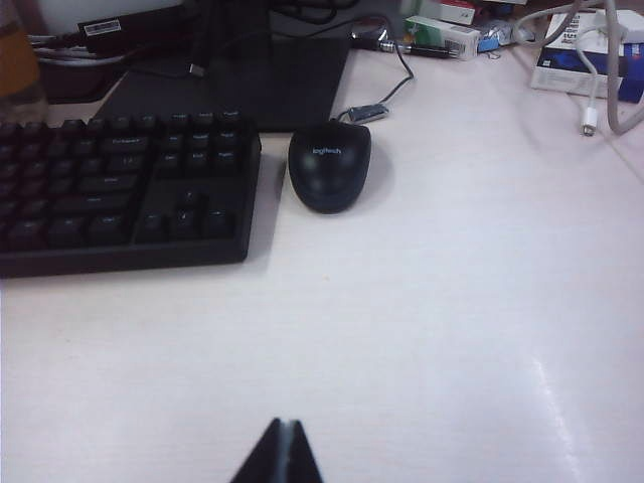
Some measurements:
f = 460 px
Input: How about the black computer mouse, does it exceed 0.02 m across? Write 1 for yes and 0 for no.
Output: 1
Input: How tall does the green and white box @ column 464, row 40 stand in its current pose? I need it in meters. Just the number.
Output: 0.03
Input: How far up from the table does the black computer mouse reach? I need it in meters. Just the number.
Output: 0.03
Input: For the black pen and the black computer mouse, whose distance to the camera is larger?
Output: black pen
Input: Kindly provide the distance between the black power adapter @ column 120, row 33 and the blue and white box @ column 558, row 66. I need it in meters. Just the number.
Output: 0.47
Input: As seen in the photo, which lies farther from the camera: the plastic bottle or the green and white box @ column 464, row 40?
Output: green and white box
